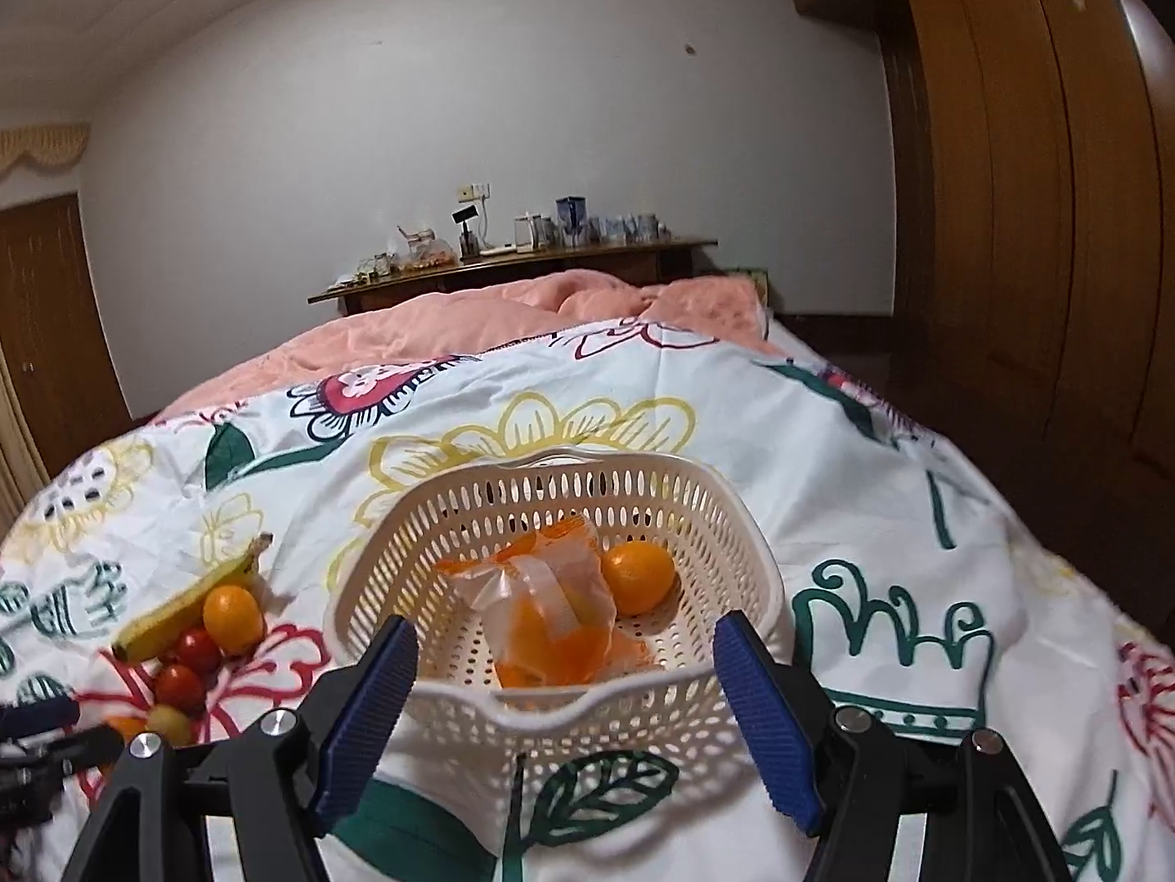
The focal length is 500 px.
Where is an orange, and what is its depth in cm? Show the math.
Position in the image: (640, 569)
Edge pixels: (629, 542), (652, 609)
Span in the image = sqrt((652 - 629)**2 + (609 - 542)**2) = 71 px
Actual span ~ 3.6 cm
Depth = focal length * actual span / span in the image = 500 * 3.6 / 71 = 25.4 cm
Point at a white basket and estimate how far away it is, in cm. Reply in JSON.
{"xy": [472, 510], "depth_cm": 27.3}
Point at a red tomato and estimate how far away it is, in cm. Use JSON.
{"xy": [195, 650], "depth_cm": 22.1}
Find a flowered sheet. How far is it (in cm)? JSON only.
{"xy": [930, 614], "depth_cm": 17.1}
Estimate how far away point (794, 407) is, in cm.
31.0
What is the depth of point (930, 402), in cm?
179.4
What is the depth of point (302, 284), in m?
2.518
